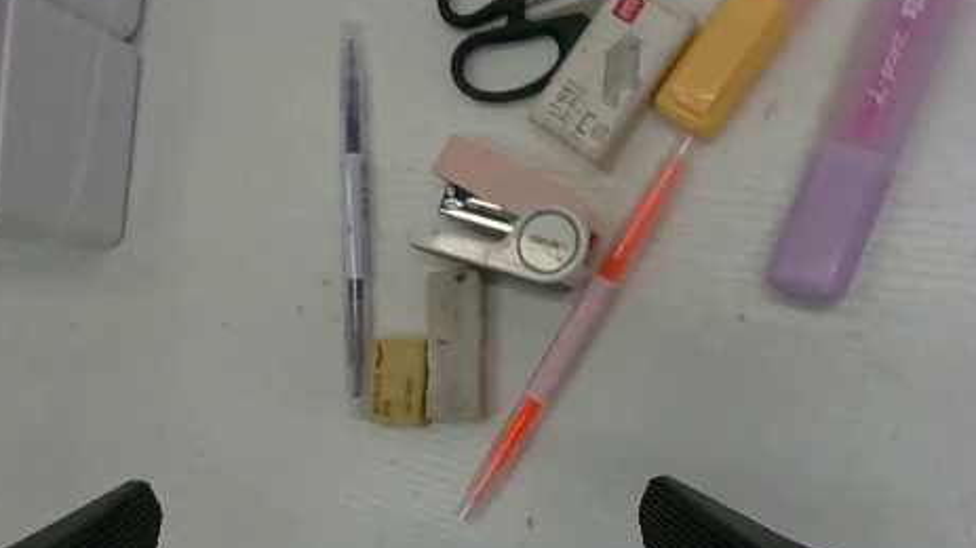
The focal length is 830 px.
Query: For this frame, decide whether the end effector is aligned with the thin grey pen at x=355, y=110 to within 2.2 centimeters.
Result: No
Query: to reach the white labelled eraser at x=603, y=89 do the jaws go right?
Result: Yes
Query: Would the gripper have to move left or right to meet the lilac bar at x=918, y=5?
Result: It's right for the lilac bar at x=918, y=5.
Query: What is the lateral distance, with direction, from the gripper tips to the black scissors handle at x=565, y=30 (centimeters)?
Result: From here, 5.6 centimeters right.
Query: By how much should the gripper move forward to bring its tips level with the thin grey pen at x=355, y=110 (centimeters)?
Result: 20.5 centimeters along the approach axis.
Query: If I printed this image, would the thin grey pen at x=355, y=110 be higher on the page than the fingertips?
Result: Yes.
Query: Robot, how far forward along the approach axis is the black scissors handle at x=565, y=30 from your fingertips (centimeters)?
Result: Around 19.6 centimeters to go.
